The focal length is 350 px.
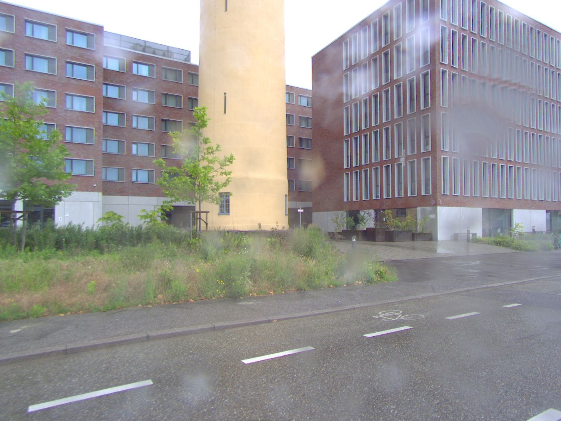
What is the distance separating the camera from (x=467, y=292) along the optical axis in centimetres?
858

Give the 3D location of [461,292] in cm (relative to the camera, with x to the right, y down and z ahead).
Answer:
(436, 190, 854)

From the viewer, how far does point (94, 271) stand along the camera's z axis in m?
7.38

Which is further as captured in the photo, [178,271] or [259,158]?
[259,158]

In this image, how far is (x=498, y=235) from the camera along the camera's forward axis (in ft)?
90.9

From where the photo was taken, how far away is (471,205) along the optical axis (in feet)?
99.2

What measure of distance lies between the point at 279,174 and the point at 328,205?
31.7ft

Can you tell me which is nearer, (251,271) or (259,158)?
(251,271)

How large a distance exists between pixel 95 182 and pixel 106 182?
13.6 ft

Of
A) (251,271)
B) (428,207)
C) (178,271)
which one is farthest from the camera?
(428,207)

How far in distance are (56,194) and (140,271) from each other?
678 centimetres

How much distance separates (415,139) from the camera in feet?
96.6

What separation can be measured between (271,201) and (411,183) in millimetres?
12321

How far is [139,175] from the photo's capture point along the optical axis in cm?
3956

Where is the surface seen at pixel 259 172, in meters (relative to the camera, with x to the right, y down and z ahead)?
(-1.85, -3.18, 30.13)

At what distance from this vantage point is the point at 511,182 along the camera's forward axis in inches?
1321

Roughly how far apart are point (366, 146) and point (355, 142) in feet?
8.49

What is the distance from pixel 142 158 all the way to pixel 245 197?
16.9m

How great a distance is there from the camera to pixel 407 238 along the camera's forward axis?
2645 cm

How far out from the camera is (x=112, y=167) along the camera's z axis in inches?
1491

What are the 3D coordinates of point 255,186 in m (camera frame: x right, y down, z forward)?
(-2.25, -1.97, 29.91)

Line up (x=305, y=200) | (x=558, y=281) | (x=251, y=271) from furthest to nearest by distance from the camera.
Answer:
(x=305, y=200), (x=558, y=281), (x=251, y=271)

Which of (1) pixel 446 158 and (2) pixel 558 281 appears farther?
(1) pixel 446 158
